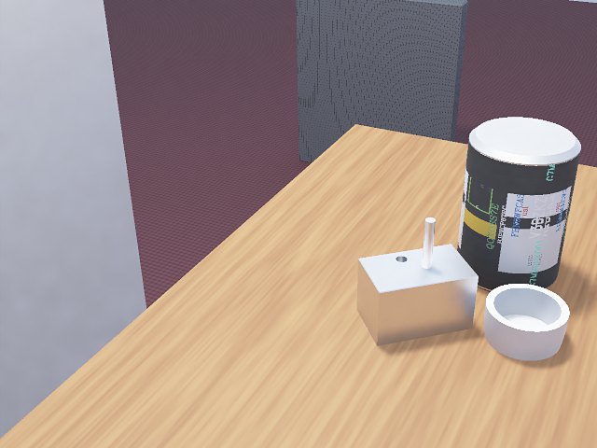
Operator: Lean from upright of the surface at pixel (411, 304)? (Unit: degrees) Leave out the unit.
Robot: 0
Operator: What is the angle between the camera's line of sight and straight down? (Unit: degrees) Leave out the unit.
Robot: 60
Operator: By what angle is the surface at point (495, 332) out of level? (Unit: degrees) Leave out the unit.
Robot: 87
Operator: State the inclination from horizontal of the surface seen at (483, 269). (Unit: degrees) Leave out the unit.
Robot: 90
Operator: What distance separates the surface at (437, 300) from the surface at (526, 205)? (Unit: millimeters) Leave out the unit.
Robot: 87
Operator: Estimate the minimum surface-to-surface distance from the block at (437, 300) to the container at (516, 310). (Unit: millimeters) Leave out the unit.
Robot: 7
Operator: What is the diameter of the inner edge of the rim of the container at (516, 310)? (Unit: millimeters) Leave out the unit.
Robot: 42
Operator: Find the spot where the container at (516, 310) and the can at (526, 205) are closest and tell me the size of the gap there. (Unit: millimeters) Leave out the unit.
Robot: 16
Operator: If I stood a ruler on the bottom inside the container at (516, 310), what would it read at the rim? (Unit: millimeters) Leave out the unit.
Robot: 22
